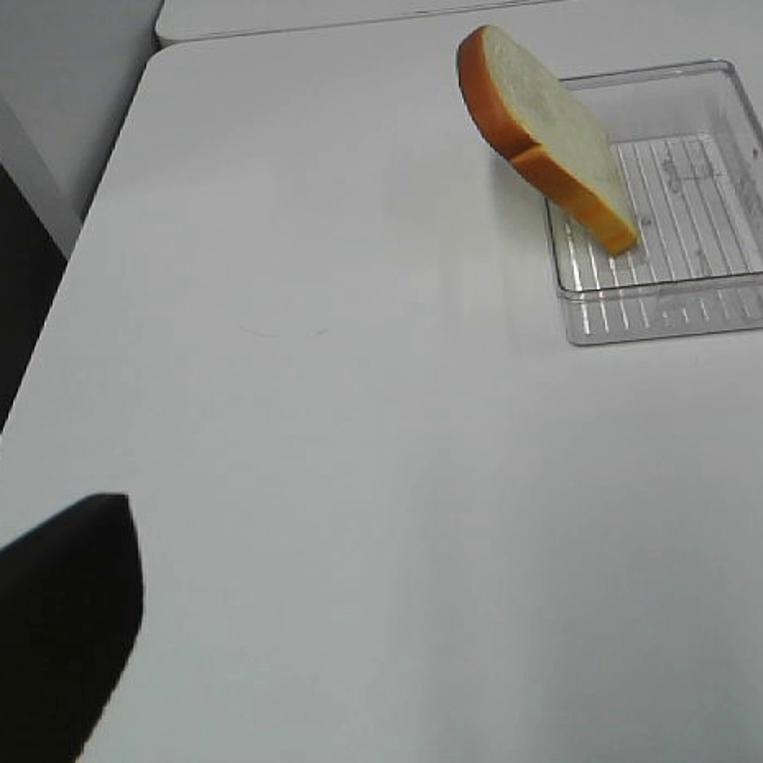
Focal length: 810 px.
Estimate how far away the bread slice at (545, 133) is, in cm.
46.6
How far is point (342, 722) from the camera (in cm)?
33.5
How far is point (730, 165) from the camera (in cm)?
52.3
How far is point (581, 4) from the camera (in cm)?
67.5
